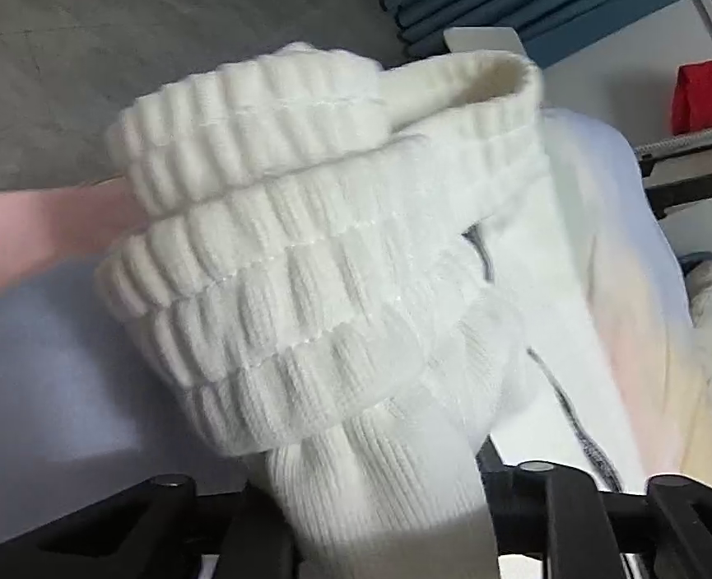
how far point <231, 36> from point <579, 134>
Measure in metres. Just the number. 0.97
From the viewpoint of this shot, is point <621, 123> under 1 m away? Write 1 for yes and 0 for no. 0
Who's farther from the camera here, point <660, 208> or point <709, 367>? point <709, 367>
How much further from the lens than point <655, 241> is point <580, 54>? Measure in metres. Just the number. 1.04
Is point <231, 36> or point <579, 134> the nearer one? point <579, 134>
How far does point <580, 54> sit from point <621, 123>? Measure in metres. Just the number. 0.25
How long would a straight line from point <655, 241> to point <660, 208> be? Measure in metres. Just the number. 0.41
